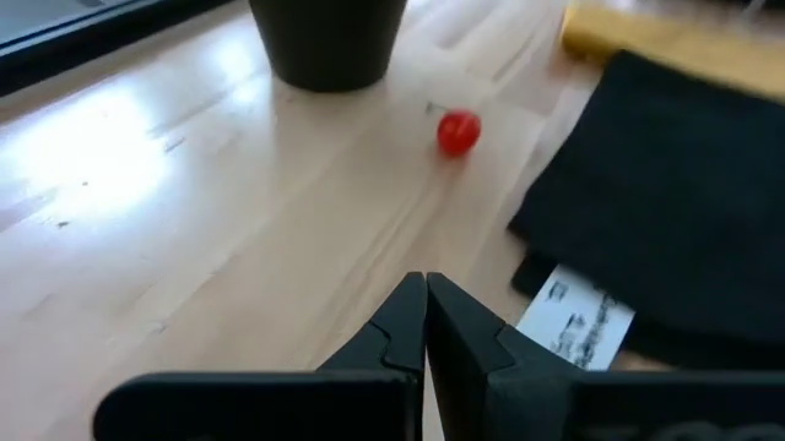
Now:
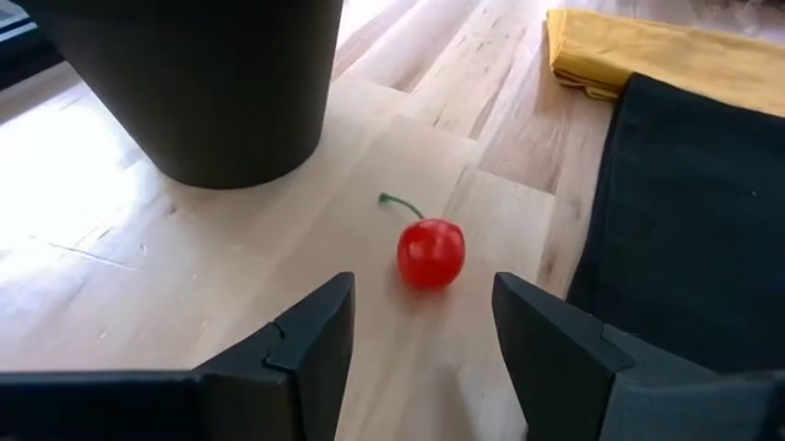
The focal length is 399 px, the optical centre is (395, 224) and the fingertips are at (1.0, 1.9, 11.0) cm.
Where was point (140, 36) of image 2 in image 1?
out of view
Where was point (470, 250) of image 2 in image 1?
[484, 133]
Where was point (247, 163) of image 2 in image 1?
[339, 73]
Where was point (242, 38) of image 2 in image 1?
out of view
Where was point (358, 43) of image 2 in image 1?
[414, 15]
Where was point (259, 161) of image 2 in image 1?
[347, 72]
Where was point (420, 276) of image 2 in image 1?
[449, 143]
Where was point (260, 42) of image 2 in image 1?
out of view
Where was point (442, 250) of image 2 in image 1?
[465, 129]
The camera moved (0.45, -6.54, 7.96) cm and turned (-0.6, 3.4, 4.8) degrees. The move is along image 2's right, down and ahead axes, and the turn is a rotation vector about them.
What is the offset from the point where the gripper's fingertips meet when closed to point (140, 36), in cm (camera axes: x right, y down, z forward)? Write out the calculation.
Match in image 1: out of view, so can't triangulate
Estimated depth: about 10.3 cm
Right of the camera = (x - centre x) * depth / focal length = (140 - 395) * 10.3 / 399 = -6.6 cm
Down from the camera = (y - centre y) * depth / focal length = (36 - 224) * 10.3 / 399 = -4.9 cm
From the fingertips = (right, down, depth) - fingertips = (-6.6, -4.9, 10.3) - (1.0, 1.9, 11.0) = (-7.6, -6.8, -0.7) cm
Between the fingers? no
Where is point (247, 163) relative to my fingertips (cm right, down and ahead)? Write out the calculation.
Match in image 1: (339, 73)
Lens distortion: small
Without the rotation = (339, 73) rotated by (0.6, -3.4, -4.8) degrees = (302, 73)
Shift in y = 73 - 163 = -90 px
Pixels from centre = 73 - 224 = -151 px
Depth = (focal length * move down - pixels from centre * move ahead) / shift = (399 * (-6.54) - (-151) * 7.96) / (-90) = (-2609.46 - (-1201.96)) / (-90) = -1407.5 / (-90) = 15.6 cm
Right of the camera = (x - centre x) * depth / focal length = (247 - 395) * 15.6 / 399 = -5.8 cm
Down from the camera = (y - centre y) * depth / focal length = (163 - 224) * 15.6 / 399 = -2.4 cm
From the fingertips = (right, down, depth) - fingertips = (-5.8, -2.4, 15.6) - (1.0, 1.9, 11.0) = (-6.8, -4.3, 4.6) cm
Between the fingers? no
